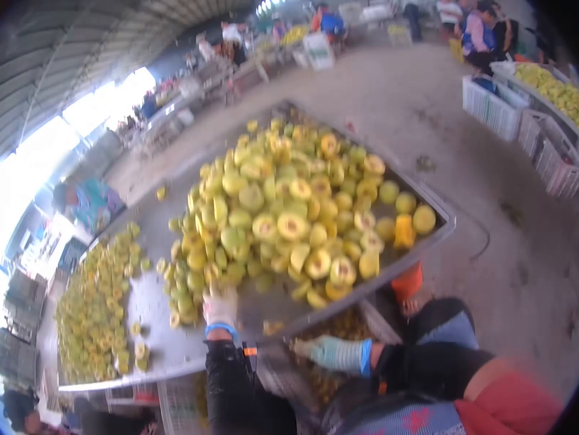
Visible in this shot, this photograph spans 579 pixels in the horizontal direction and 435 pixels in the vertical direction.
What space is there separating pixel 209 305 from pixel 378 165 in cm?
57.5

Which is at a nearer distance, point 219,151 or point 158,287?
point 158,287

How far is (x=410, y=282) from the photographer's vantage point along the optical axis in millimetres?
619

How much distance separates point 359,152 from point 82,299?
1.428 metres

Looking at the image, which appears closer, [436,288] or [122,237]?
[436,288]

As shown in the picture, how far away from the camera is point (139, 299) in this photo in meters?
0.749

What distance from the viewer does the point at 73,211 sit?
4.287 feet

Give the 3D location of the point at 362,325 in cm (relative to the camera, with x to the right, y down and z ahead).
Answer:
(29.3, 42.0, 77.0)

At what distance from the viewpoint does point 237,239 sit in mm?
531

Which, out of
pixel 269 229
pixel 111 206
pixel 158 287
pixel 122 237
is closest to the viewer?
pixel 269 229

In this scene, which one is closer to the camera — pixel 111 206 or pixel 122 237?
pixel 122 237

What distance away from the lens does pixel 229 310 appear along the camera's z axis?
1.422 ft

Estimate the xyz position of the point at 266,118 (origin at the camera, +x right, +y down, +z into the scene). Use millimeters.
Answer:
(-120, -552, 1152)

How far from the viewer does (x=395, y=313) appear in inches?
30.06

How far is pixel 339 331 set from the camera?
0.777 m

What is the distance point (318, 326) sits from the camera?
0.811m

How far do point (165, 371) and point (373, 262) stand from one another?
0.637 meters

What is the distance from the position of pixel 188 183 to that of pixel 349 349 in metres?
1.112

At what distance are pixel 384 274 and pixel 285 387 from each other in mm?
470

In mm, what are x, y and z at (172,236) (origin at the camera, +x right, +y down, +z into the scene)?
(-516, 77, 883)

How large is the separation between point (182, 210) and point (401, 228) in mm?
918

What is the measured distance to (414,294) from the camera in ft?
2.545

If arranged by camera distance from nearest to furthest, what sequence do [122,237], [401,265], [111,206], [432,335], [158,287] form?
[432,335] < [401,265] < [158,287] < [122,237] < [111,206]
